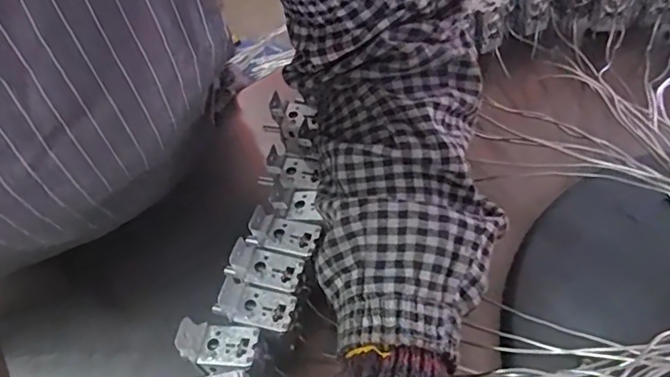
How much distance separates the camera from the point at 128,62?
0.797 feet

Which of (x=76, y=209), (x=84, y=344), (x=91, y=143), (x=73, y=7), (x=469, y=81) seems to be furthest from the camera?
(x=84, y=344)

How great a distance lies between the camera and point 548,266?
0.367m

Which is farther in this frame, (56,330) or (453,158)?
(56,330)

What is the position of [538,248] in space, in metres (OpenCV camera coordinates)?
(0.141, 0.041, 0.374)

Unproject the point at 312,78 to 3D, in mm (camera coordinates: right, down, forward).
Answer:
(-14, -67, 329)

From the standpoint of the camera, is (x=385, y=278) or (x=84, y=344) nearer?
(x=385, y=278)

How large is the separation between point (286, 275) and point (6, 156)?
157 mm

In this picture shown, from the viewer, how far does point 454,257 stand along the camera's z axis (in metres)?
0.274

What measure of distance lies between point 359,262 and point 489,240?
70mm

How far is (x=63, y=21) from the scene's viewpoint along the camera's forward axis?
0.220 m

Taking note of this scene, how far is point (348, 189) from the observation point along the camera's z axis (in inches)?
11.91

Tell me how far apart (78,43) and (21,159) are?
0.186ft

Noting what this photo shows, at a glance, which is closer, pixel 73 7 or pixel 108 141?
pixel 73 7

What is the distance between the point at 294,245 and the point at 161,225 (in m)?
0.144

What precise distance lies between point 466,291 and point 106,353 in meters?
0.240

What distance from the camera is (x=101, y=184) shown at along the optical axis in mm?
280

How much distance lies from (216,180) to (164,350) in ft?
0.494

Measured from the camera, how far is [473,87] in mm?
325

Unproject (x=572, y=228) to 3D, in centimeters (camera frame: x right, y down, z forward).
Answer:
(16.4, 2.8, 37.4)

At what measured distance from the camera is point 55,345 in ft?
1.189

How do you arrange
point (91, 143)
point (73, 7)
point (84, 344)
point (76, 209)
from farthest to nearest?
point (84, 344)
point (76, 209)
point (91, 143)
point (73, 7)

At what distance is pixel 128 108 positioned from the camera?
25.6cm
